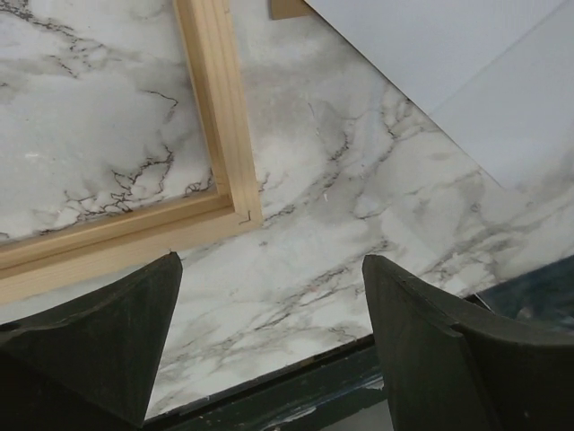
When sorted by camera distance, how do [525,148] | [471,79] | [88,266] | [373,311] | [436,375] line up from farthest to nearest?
1. [525,148]
2. [471,79]
3. [88,266]
4. [373,311]
5. [436,375]

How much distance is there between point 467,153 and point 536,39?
3.11 inches

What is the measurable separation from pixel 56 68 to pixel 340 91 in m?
0.135

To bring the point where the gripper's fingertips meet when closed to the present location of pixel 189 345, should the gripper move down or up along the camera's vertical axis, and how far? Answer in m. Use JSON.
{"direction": "down", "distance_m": 0.075}

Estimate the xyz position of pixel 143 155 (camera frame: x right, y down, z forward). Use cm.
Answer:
(-7.3, -3.2, 17.5)

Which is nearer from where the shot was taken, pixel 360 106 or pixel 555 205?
pixel 360 106

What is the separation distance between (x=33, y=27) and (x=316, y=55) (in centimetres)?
12.1

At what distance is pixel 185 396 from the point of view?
11.54 inches

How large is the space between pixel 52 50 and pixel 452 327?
0.565ft

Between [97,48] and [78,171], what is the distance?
0.189 ft

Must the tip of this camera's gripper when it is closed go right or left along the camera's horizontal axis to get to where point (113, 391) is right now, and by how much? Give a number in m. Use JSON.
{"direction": "left", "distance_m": 0.040}

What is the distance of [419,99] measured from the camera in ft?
0.698

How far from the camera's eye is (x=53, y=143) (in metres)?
0.158

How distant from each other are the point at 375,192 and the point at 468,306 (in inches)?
6.36

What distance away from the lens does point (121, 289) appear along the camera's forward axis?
0.100 meters

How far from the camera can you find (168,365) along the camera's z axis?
0.868 ft

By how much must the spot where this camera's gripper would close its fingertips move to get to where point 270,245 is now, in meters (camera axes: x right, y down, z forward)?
(-0.006, -0.001, 0.088)

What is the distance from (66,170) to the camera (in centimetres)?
16.6

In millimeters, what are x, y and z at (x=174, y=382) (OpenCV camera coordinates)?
(-92, 129, 278)

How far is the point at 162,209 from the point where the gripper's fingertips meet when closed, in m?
0.078

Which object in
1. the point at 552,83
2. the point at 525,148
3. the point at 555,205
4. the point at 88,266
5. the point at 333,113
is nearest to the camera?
the point at 88,266

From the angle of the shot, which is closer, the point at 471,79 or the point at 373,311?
the point at 373,311

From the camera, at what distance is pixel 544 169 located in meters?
0.302

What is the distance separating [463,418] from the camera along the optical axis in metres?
0.072

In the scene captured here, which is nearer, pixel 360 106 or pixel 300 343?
pixel 360 106

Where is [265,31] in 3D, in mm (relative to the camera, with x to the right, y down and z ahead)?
(-11, -88, 164)

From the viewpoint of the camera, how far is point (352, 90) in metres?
0.197
